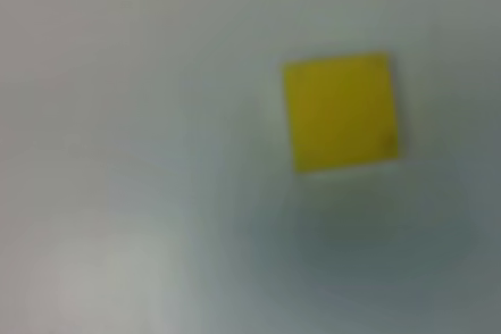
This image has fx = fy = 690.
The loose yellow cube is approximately 1.7 inches in width.
